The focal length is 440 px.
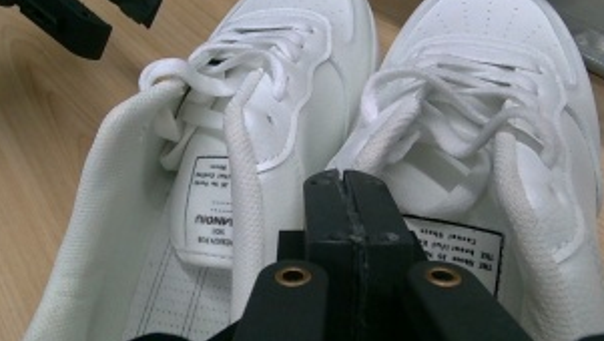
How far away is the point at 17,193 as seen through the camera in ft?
0.886

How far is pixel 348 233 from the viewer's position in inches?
3.20

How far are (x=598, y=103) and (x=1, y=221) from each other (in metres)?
0.348

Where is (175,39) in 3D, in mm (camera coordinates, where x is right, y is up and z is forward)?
(-94, 98, 328)

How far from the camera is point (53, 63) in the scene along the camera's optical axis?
0.338 meters

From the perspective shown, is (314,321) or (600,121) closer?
(314,321)

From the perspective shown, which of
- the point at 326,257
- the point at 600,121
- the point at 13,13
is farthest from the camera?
the point at 13,13

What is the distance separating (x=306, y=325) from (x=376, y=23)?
0.894ft

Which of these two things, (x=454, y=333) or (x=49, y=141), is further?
(x=49, y=141)

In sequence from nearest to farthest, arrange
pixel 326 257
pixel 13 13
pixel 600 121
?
pixel 326 257 → pixel 600 121 → pixel 13 13

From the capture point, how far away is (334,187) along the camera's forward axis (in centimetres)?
10.2

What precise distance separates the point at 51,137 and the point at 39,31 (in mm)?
131

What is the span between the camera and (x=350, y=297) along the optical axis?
0.080 m

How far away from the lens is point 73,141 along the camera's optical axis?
0.287 m

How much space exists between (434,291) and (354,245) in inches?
0.66

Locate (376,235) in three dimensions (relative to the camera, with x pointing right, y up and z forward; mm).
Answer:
(14, -12, 80)

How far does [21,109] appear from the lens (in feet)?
1.031

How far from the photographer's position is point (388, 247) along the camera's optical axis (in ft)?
0.255

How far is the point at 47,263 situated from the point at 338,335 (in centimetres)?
21.7

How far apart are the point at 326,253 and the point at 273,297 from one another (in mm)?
16

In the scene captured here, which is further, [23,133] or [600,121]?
[23,133]

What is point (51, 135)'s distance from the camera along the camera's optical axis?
0.294 meters

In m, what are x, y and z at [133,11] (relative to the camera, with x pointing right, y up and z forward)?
(-0.096, 0.091, 0.252)
